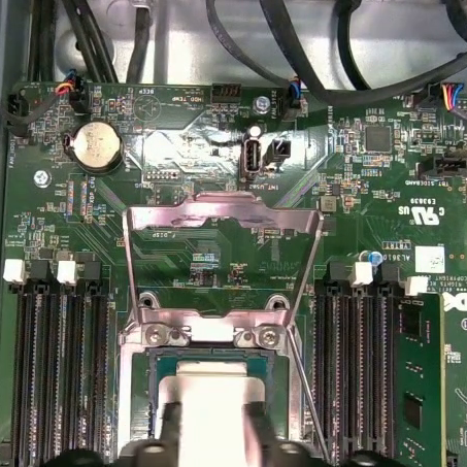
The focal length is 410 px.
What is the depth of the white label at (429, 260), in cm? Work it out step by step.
True size ~ 1.3 cm
Edge pixels: (414, 260), (444, 260)
Apparent size = 444 - 414 = 30 px
Depth = focal length * true size / apparent size = 410 * 1.3 / 30 = 17.8 cm
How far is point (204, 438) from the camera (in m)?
0.161
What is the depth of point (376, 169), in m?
0.180
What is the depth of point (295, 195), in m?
0.179
